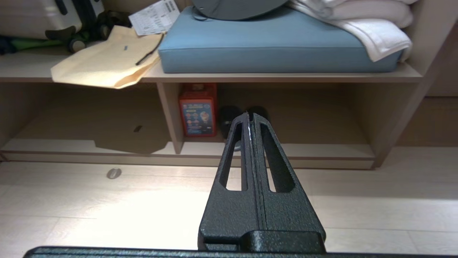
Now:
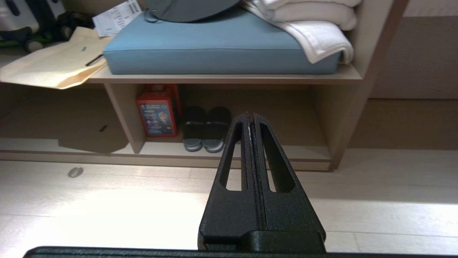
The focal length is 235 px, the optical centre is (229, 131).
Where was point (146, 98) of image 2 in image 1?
[188, 97]
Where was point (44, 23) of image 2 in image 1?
[86, 22]
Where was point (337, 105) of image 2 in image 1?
[384, 104]
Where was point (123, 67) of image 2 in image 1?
[178, 66]
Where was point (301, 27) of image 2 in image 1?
[361, 25]
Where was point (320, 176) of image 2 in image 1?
[363, 175]
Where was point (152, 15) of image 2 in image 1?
[199, 13]
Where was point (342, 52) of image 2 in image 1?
[403, 50]
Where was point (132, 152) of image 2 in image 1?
[173, 152]
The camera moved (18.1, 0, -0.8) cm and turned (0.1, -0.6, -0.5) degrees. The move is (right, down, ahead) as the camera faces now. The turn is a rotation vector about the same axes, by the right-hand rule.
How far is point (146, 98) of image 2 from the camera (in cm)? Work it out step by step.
Match in image 1: (188, 97)
Lens distortion: small
Corrected for the turn = (188, 97) rotated by (-0.1, 0.6, 0.5) degrees = (191, 97)
Disparity in x = 191 - 146 = 45 px
Pixels from centre = 191 - 229 = -38 px
Depth = (focal length * move right - pixels from centre * move ahead) / disparity = (235 * 18.1 - (-38) * (-0.8)) / 45 = (4253.5 - 30.4) / 45 = 4223.1 / 45 = 93.8 cm
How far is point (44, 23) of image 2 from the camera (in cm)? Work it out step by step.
Match in image 1: (86, 22)
Lens distortion: small
Corrected for the turn = (86, 22) rotated by (-0.1, 0.6, 0.5) degrees = (90, 22)
Disparity in x = 90 - 44 = 46 px
Pixels from centre = 90 - 229 = -139 px
Depth = (focal length * move right - pixels from centre * move ahead) / disparity = (235 * 18.1 - (-139) * (-0.8)) / 46 = (4253.5 - 111.2) / 46 = 4142.3 / 46 = 90.0 cm
